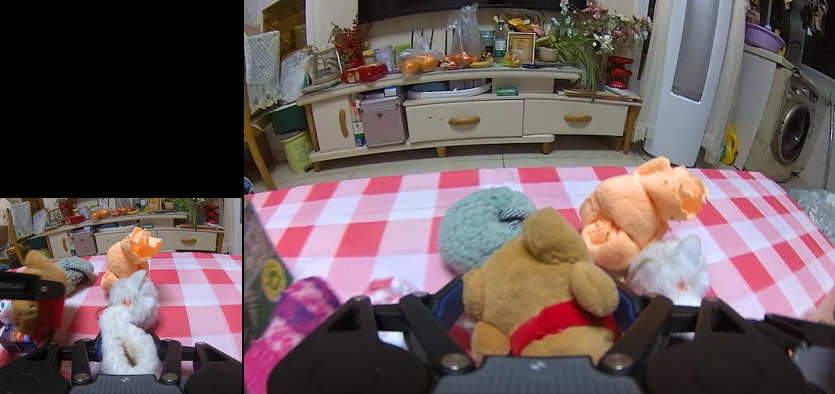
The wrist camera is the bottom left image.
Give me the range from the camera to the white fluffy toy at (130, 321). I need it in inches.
About 5.3 in.

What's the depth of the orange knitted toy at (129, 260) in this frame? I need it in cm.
Close to 18.0 cm.

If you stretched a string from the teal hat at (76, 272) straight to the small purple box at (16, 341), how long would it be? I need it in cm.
Around 14.6 cm.

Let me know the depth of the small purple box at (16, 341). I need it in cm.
That's 14.7 cm.

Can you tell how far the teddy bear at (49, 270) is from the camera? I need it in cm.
The teddy bear at (49, 270) sits about 14.4 cm away.

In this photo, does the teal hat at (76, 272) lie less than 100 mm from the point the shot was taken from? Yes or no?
no

